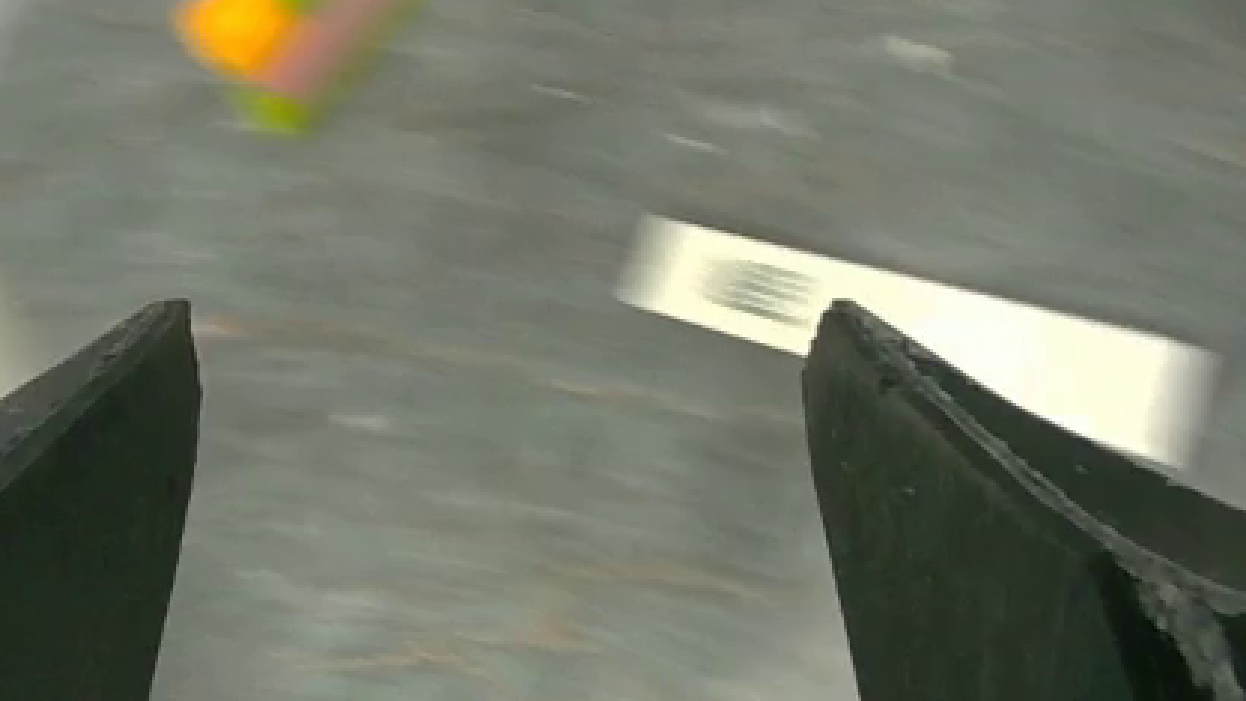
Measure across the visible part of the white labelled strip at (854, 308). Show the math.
Physical size ~ 16.4 cm
Edge pixels: (635, 243), (1203, 414)
Apparent size = sqrt((1203 - 635)**2 + (414 - 243)**2) = 593 px
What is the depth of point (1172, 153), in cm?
31.8
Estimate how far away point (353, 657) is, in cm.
41.4
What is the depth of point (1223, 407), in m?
0.293
